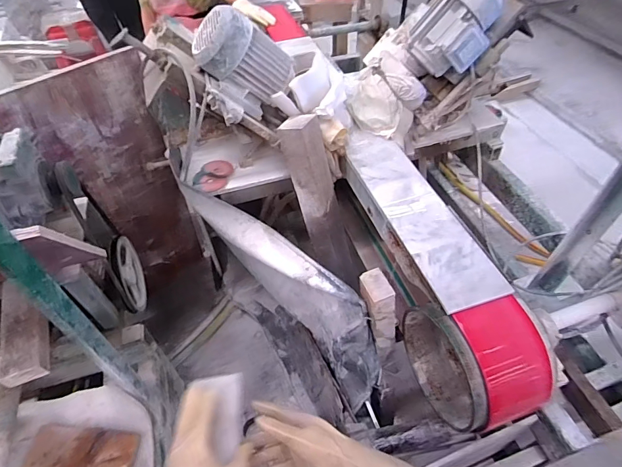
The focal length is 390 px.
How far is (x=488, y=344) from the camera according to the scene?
2.532 feet

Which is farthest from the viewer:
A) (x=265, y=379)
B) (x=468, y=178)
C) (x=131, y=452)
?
(x=468, y=178)

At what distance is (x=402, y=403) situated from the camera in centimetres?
137.0

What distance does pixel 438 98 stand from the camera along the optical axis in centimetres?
120.3

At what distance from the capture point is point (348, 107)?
1.086 metres

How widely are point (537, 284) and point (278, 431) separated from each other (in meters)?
0.966

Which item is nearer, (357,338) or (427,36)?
(357,338)

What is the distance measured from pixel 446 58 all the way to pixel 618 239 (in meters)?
0.699

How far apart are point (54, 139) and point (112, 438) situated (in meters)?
0.741

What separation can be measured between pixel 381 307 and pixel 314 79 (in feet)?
1.919

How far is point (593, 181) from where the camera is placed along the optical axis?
7.159ft

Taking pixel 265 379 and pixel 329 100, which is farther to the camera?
pixel 265 379

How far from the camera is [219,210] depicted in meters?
1.022

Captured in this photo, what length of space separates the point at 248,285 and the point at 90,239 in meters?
0.748

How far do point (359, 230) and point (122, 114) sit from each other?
0.763m

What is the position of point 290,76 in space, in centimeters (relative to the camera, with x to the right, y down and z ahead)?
(-5.1, -40.0, 98.8)

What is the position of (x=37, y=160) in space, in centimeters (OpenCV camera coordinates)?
(-52.8, -14.0, 74.8)

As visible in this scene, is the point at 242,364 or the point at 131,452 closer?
the point at 131,452

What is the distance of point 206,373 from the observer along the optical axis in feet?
4.526

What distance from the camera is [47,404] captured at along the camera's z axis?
37.42 inches

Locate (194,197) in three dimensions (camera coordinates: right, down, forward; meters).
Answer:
(-0.306, -0.095, 1.024)

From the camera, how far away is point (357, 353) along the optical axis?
3.158 ft

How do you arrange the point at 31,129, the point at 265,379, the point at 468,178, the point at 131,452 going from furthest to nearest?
the point at 468,178
the point at 265,379
the point at 31,129
the point at 131,452
